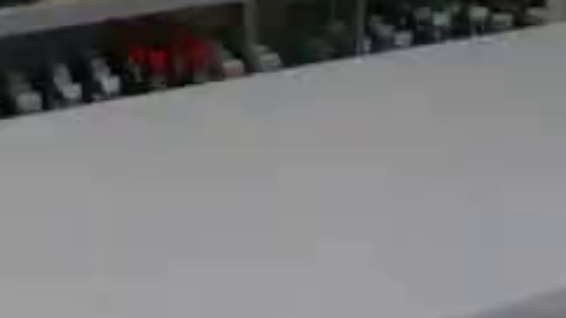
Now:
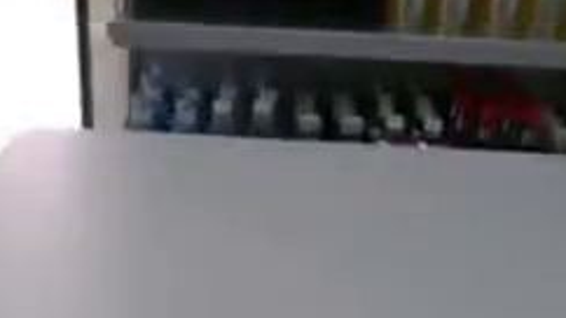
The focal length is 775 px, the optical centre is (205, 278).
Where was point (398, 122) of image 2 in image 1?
[76, 90]
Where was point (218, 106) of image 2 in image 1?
out of view
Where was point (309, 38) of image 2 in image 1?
out of view
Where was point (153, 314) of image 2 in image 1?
out of view
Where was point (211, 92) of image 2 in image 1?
out of view
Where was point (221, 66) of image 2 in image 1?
out of view
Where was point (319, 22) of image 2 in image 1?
out of view
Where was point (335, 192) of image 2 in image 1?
out of view
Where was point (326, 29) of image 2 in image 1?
out of view
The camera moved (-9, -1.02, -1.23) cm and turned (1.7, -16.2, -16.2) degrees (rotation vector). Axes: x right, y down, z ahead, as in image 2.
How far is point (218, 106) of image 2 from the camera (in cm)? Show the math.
Same point in image 1: out of view, so can't triangulate
Depth ≈ 132.6 cm
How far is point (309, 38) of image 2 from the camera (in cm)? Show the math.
Same point in image 1: out of view, so can't triangulate
Depth ≈ 123.1 cm
